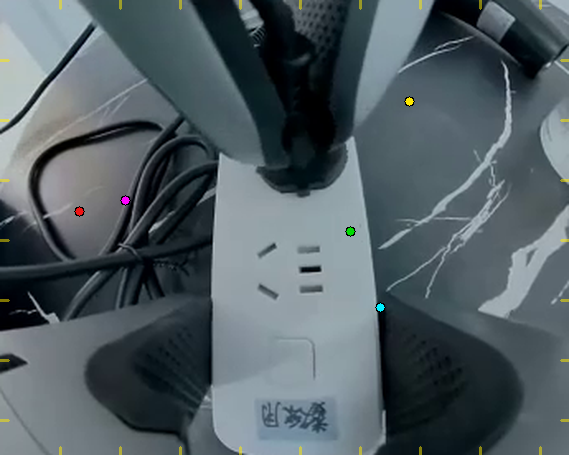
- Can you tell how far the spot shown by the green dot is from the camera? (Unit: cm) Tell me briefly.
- 7.2 cm or so.
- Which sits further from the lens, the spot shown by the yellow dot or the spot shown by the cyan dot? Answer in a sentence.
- The spot shown by the yellow dot sits farther back.
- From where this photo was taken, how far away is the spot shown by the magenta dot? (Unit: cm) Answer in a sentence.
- It's roughly 14.3 cm from the lens.
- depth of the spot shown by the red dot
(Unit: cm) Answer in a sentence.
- It's 14.7 cm away.
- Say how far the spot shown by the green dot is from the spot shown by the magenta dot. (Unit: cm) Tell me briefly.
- Roughly 13.9 cm.
